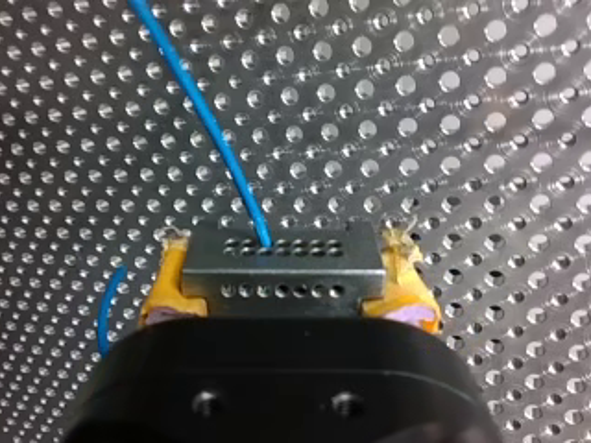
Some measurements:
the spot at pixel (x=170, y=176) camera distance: 34 cm
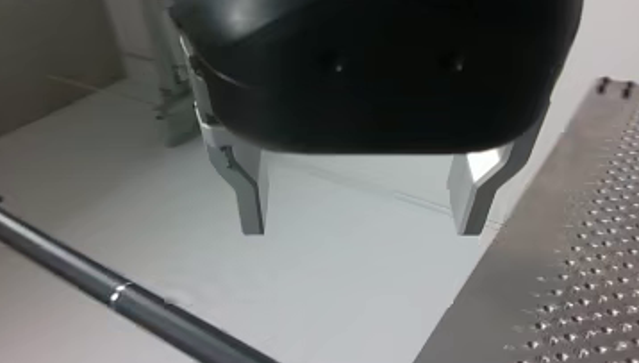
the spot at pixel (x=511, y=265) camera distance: 45 cm
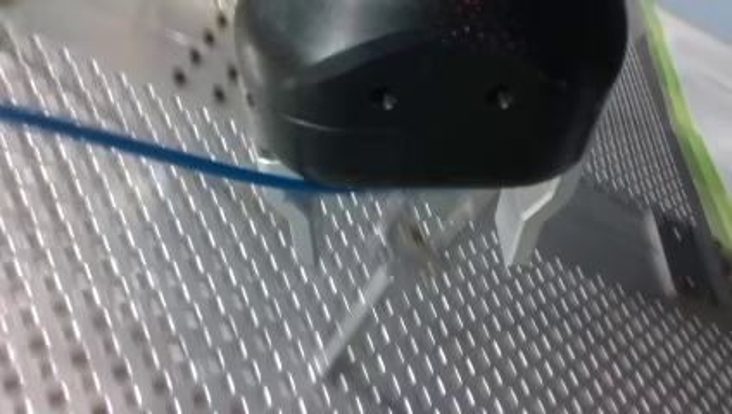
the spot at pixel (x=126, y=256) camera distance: 30 cm
